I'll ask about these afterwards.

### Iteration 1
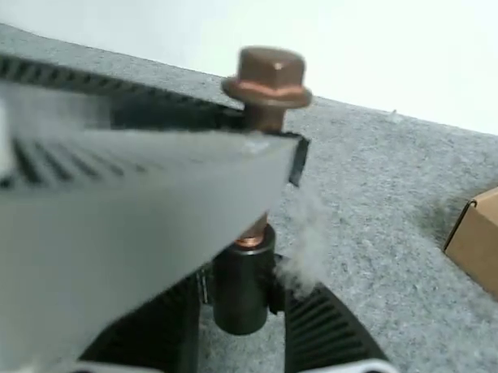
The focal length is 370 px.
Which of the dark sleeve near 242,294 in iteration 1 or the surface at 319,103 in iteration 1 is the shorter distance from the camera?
the dark sleeve near 242,294 in iteration 1


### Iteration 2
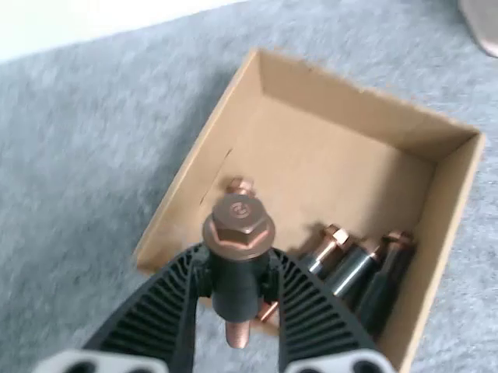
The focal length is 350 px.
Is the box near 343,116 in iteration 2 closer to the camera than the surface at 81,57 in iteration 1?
yes

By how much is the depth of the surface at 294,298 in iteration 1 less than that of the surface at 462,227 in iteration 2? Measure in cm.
14.0 cm

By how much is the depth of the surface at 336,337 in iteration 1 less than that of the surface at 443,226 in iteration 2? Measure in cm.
11.4 cm

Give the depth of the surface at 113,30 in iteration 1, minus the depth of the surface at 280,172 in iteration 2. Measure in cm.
27.6 cm

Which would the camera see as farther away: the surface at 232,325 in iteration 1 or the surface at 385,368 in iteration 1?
the surface at 232,325 in iteration 1

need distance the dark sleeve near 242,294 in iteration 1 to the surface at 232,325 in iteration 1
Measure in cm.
1.5 cm

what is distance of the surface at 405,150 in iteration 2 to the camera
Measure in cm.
25.7 cm

